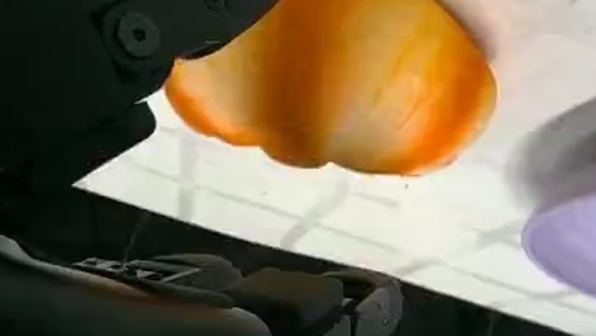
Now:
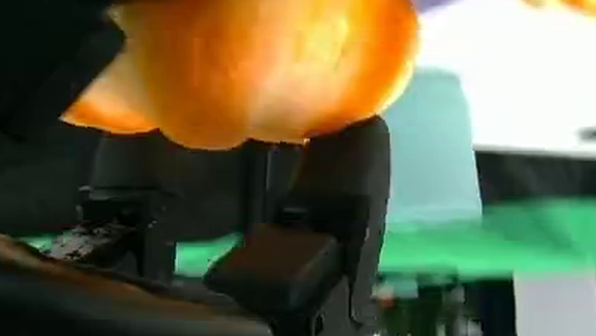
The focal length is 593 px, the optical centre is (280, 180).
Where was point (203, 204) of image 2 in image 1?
out of view
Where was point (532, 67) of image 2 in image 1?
out of view
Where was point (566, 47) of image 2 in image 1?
out of view
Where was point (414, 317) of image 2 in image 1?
out of view
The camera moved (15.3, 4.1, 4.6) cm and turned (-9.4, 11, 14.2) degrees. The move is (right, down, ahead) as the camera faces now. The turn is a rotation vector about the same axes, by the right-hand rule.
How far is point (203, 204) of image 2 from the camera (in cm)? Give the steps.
In image 1: out of view, so can't triangulate
Depth by eye ≈ 74.6 cm
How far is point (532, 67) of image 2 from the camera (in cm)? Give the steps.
In image 1: out of view, so can't triangulate
Depth by eye ≈ 37.3 cm
